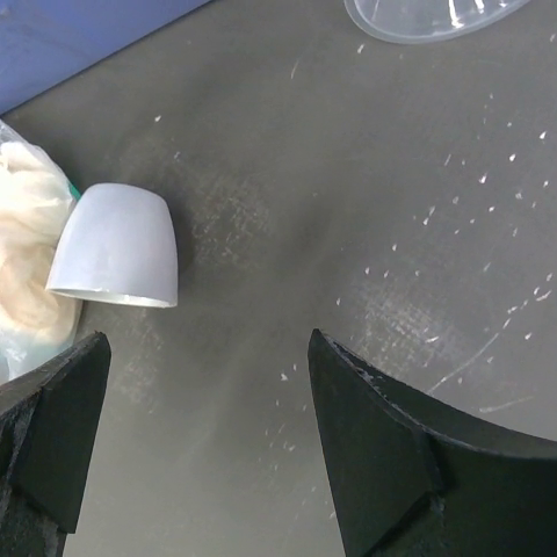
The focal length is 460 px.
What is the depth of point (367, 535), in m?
0.094
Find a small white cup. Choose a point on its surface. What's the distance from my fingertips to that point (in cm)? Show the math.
Where the fingertips would meet: at (209, 344), depth ~ 14.9 cm
Small white cup: at (116, 254), depth ~ 14.4 cm
Forward = object depth - fingertip depth = 14.4 - 14.9 = -0.5 cm
Right of the fingertips ~ -2.9 cm
Down from the fingertips ~ -2.9 cm
Straight-line distance = sqrt(forward**2 + right**2 + down**2) = sqrt((-0.5)**2 + (-2.9)**2 + (-2.9)**2) = 4.1 cm
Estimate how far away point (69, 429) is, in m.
0.108
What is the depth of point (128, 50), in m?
0.175
